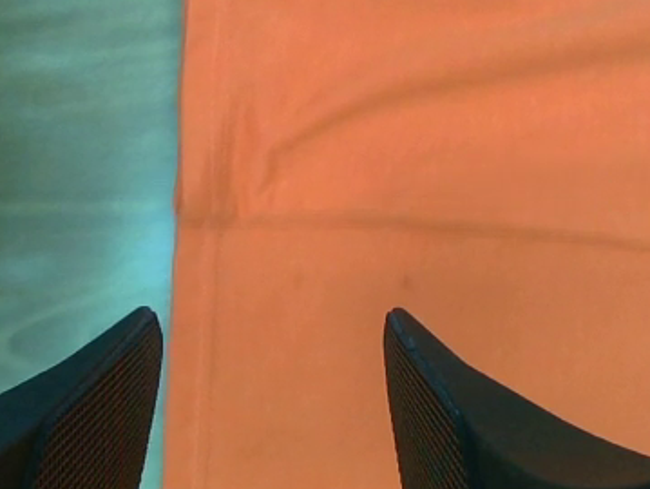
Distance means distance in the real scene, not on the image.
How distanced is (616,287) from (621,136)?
0.183ft

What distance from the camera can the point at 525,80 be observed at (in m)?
0.26

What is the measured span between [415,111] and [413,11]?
0.04m

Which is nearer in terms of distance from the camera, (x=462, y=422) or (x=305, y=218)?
(x=462, y=422)

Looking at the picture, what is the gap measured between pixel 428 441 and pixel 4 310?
223 millimetres

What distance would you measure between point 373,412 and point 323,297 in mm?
47

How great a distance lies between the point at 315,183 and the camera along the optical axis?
265 millimetres

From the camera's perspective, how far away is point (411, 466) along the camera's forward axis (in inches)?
4.43

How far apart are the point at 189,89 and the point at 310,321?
9.8 cm

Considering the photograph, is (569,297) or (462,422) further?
(569,297)

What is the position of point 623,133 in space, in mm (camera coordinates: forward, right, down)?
(264, 110, -41)

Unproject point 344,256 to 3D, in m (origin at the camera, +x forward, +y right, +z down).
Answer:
(0.269, 0.007, 0.004)

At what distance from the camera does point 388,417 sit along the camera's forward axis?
0.886ft

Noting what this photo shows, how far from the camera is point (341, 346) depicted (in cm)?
27.0

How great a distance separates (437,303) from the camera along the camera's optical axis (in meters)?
0.27

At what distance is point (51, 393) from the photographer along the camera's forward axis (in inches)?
3.78

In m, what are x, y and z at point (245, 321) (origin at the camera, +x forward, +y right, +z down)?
(0.270, -0.030, 0.029)

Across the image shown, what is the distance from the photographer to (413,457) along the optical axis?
0.11 m

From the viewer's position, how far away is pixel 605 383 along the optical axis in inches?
10.57

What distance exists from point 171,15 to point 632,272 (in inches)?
7.88
